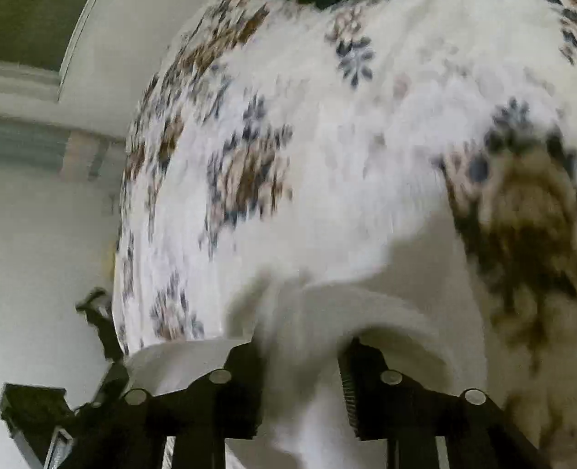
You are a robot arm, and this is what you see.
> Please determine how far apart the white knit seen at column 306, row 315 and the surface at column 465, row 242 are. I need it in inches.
Approximately 2.7 inches.
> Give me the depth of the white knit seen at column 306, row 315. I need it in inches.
Approximately 4.4 inches.
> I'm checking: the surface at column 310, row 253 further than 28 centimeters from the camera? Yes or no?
No.
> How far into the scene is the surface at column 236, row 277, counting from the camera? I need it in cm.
Approximately 16.0 centimeters.
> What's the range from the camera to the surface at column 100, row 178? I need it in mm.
Approximately 1450 millimeters.
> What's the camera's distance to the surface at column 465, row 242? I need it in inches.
Approximately 3.1 inches.
